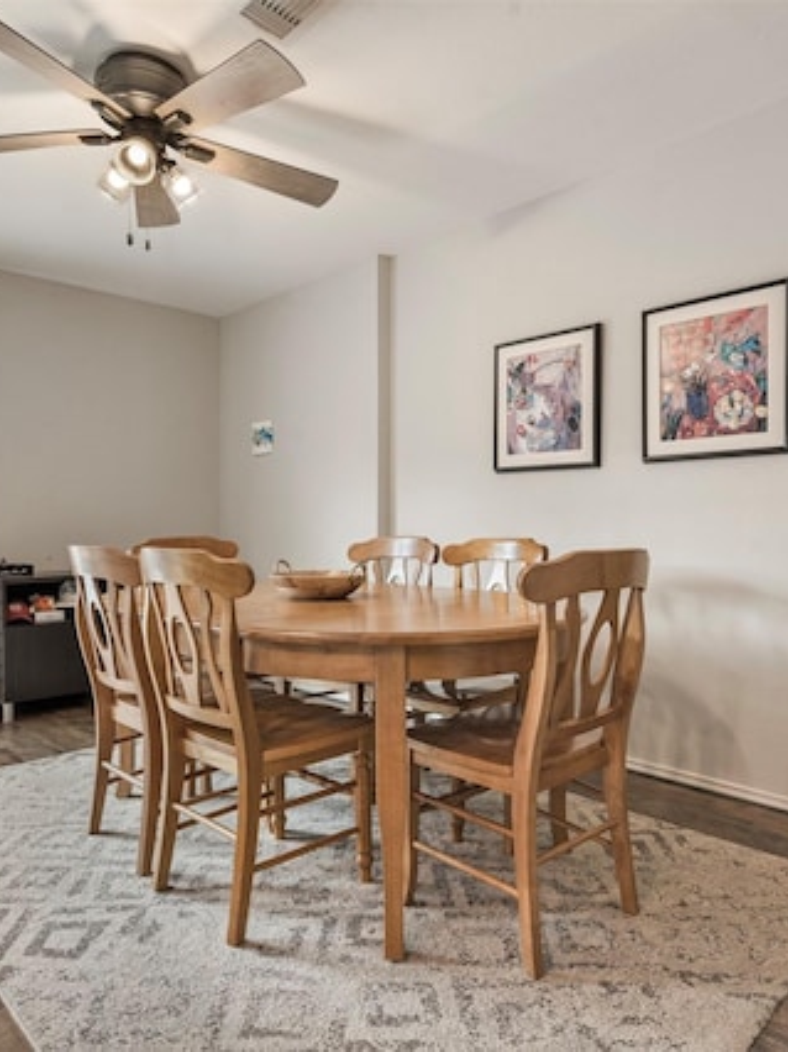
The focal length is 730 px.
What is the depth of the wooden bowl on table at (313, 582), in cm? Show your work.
Opposite edges: (272, 576), (362, 585)
True size ≈ 28.7 cm
Apparent size = √((362 - 272)² + (585 - 576)²) = 90 px
Distance = focal length · true size / apparent size = 730 · 28.7 / 90 = 232.8 cm
